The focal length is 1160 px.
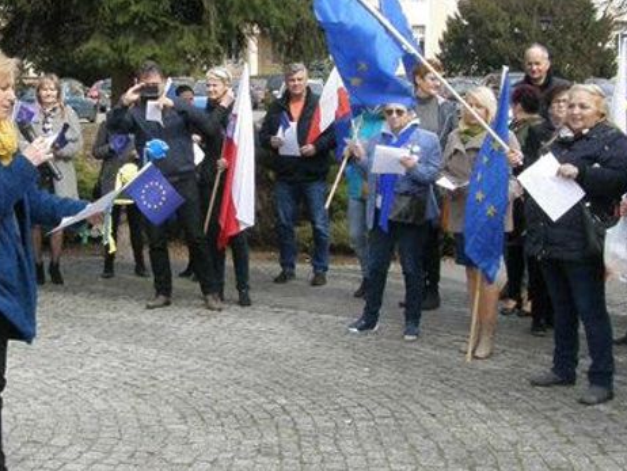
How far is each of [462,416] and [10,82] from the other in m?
3.19

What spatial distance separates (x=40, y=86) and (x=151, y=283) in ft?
7.05

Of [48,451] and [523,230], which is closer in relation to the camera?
[48,451]

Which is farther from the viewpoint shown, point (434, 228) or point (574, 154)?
point (434, 228)

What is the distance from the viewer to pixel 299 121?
36.0ft

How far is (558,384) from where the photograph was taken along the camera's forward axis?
23.9 feet

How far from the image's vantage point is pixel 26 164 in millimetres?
4694

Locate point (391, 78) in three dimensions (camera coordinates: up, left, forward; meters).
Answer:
(1.10, -0.54, 8.12)

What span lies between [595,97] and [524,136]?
3.00 meters

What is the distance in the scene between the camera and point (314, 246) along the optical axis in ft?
37.3

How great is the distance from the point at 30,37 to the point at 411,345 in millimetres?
9545

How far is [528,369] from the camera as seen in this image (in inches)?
305

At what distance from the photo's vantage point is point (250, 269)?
1184cm

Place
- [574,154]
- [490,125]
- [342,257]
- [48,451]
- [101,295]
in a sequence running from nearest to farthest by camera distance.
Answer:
1. [48,451]
2. [574,154]
3. [490,125]
4. [101,295]
5. [342,257]

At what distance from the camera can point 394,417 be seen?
6.47 m

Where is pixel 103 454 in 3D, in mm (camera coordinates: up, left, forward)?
(-1061, 1025, 5683)

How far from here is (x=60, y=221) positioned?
5334 mm

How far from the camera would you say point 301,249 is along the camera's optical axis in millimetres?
12781

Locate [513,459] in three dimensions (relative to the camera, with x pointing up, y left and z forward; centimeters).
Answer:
(-106, -94, 577)

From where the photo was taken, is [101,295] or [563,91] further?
[101,295]

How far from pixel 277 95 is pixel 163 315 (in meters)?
2.98

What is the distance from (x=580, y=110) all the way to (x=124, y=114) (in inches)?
181

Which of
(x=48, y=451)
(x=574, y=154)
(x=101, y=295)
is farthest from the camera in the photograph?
(x=101, y=295)
